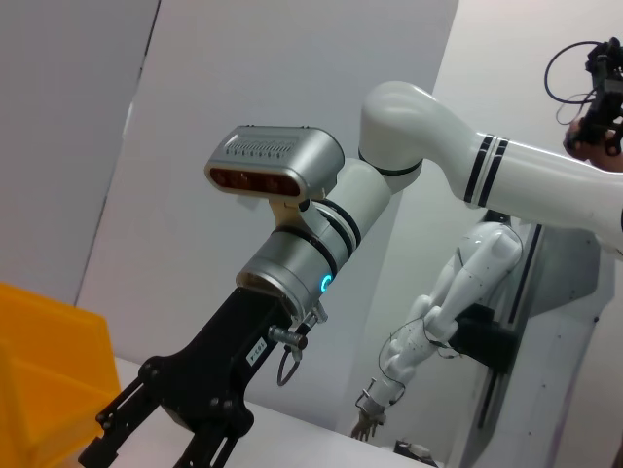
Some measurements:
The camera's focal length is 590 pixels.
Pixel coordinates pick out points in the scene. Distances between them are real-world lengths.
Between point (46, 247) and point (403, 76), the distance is 51.4 cm.
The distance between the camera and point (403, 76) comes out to 79.9 cm.
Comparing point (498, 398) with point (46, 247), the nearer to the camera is point (46, 247).
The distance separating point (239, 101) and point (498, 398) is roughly 159.3 cm.
